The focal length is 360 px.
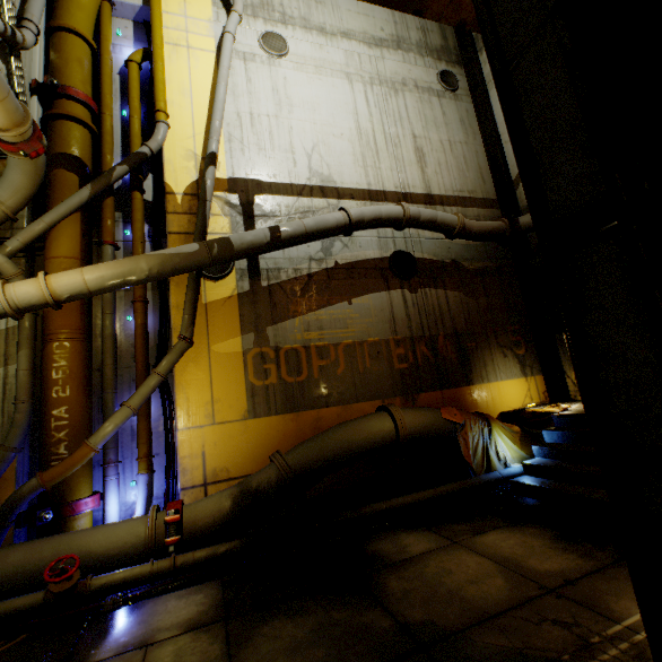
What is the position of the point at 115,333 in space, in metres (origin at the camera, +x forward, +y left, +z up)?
(7.00, 4.13, -0.05)

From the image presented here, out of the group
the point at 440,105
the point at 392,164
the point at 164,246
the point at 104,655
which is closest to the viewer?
the point at 104,655

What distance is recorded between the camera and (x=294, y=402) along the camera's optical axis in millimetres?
7695

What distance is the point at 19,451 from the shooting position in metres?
5.92

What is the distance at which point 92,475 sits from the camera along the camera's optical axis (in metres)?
6.40

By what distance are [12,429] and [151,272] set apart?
10.8 ft

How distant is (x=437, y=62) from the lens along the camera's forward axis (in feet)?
38.0

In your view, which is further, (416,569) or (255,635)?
(416,569)

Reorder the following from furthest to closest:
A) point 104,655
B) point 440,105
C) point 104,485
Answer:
point 440,105
point 104,485
point 104,655

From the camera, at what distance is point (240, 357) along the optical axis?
24.7 ft

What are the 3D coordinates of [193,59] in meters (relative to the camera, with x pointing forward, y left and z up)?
(8.72, 3.35, 6.67)

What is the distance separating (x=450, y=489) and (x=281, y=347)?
4275 millimetres

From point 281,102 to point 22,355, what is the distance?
8105 millimetres

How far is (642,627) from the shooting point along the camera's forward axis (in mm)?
2937

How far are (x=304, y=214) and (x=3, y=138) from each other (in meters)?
5.43

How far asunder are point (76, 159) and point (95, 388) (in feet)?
14.8

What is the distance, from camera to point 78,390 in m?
6.37

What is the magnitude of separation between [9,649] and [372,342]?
7106mm

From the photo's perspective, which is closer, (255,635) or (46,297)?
(255,635)

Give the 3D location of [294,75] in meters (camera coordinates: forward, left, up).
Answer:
(9.60, 0.98, 6.92)

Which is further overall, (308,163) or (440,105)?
(440,105)

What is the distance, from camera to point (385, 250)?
929 cm

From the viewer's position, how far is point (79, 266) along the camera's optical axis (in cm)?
680
